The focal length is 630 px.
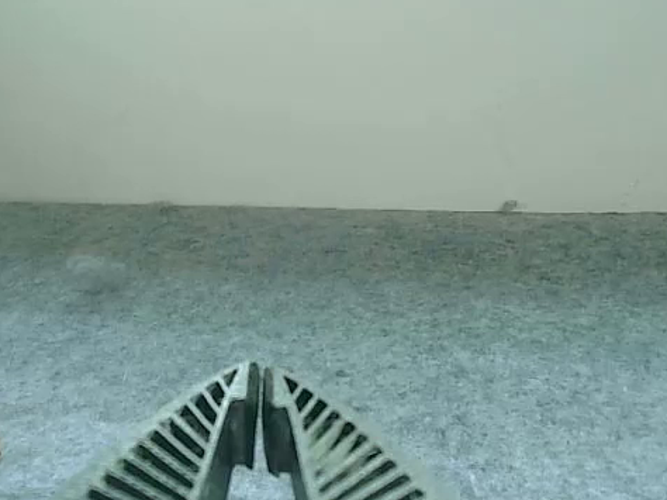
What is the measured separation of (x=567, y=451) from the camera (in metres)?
0.269

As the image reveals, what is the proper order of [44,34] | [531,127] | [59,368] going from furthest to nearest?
[44,34] → [531,127] → [59,368]

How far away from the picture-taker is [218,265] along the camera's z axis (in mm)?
425

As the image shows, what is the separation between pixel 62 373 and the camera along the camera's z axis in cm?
33.9

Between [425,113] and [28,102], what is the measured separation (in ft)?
1.027

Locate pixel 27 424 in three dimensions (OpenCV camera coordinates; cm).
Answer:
(-15.1, 8.6, 30.7)

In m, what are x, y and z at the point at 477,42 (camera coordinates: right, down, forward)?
(0.091, -0.130, 0.406)

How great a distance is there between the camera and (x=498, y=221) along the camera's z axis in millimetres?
444

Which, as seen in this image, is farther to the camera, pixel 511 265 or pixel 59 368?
pixel 511 265

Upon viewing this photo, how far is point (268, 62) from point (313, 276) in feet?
0.510

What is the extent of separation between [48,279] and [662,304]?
1.246ft

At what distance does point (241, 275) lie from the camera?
0.412 m

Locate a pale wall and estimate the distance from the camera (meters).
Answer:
[291, 59], 0.437 meters

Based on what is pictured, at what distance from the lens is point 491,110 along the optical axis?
42.6 cm

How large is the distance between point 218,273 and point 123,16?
0.198 metres

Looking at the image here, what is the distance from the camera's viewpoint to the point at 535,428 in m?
0.281

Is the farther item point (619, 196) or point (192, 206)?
point (192, 206)

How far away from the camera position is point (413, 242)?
42.9cm
